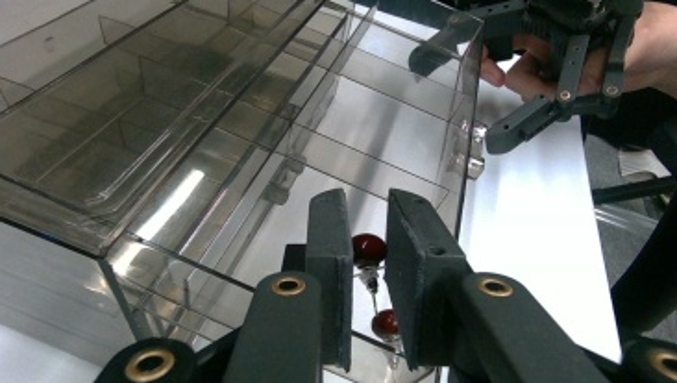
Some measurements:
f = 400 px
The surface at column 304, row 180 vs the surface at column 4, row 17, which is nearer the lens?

surface at column 304, row 180

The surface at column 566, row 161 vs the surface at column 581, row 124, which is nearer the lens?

surface at column 566, row 161

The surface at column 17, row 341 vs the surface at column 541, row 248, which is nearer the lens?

surface at column 17, row 341

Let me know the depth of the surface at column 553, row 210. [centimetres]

28.0

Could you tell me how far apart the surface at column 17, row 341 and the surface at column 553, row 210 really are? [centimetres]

30.9

